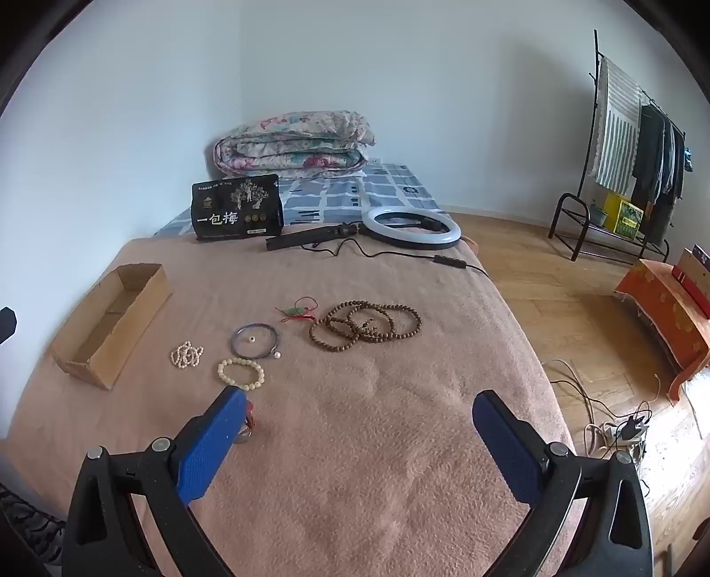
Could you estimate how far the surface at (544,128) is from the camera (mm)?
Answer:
~1246 mm
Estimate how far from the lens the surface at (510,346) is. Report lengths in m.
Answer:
~0.369 m
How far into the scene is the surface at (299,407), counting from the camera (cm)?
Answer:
~29.4 cm
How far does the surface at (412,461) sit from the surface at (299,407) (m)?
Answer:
~0.139 m
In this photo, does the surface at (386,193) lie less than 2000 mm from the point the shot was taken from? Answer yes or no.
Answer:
yes
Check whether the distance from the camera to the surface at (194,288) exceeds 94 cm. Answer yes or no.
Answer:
no
